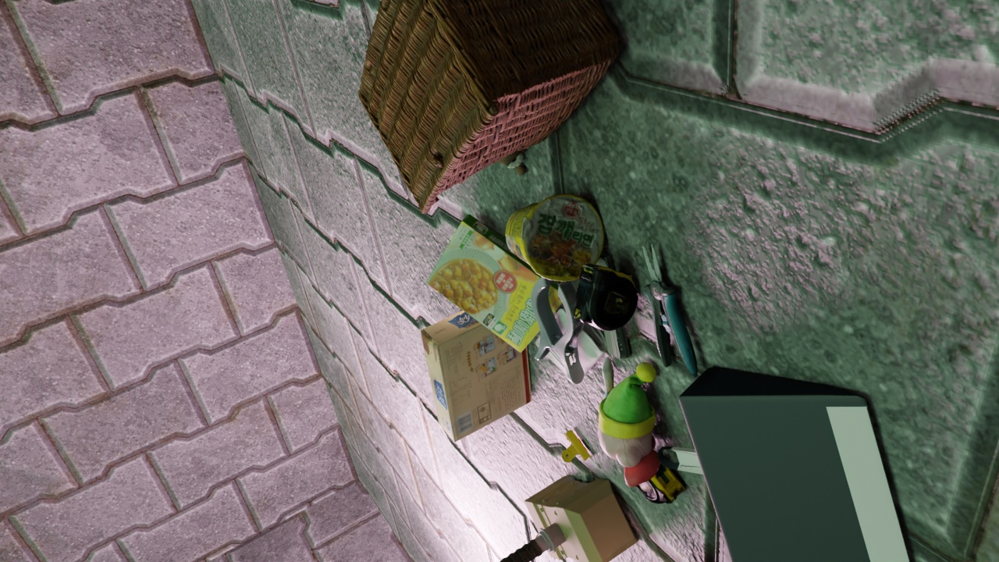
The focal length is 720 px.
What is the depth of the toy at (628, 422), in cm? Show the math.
Edge pixels: (636, 365), (638, 486)
Real size across the line of sight ≈ 14.7 cm
Size in the image = √((638 - 636)² + (486 - 365)²) = 121 px
Depth = focal length · real size / size in the image = 720 · 14.7 / 121 = 87.5 cm
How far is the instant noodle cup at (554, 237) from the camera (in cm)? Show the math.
Edge pixels: (504, 235), (605, 235)
Real size across the line of sight ≈ 11.8 cm
Size in the image = 605 - 504 = 101 px
Depth = focal length · real size / size in the image = 720 · 11.8 / 101 = 84.1 cm
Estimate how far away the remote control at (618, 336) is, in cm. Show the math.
Edge pixels: (599, 260), (624, 358)
Real size across the line of sight ≈ 12.2 cm
Size in the image = √((624 - 599)² + (358 - 260)²) = 101 px
Depth = focal length · real size / size in the image = 720 · 12.2 / 101 = 87.0 cm
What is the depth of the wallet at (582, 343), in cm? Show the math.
Edge pixels: (554, 312), (602, 360)
Real size across the line of sight ≈ 9.1 cm
Size in the image = √((602 - 554)² + (360 - 312)²) = 68 px
Depth = focal length · real size / size in the image = 720 · 9.1 / 68 = 96.4 cm
